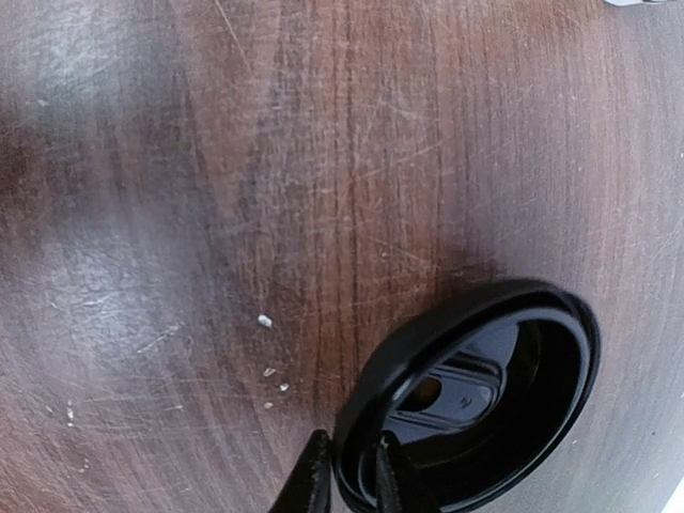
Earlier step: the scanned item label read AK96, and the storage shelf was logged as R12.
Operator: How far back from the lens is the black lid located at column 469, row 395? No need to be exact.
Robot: About 10 cm.
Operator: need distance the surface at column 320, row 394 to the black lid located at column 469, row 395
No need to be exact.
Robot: About 5 cm.
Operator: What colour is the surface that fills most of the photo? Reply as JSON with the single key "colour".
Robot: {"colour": "brown"}
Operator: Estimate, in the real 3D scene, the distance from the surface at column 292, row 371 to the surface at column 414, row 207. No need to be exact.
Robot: About 6 cm.
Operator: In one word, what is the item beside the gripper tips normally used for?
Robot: Covering
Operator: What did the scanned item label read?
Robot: The scanned item label read AK96.
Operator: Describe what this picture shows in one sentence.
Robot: A black plastic cup lid lies upside down on a scratched, dark brown wooden surface, with the dark tips of a gripper at the bottom edge and a few small pale crumbs nearby.
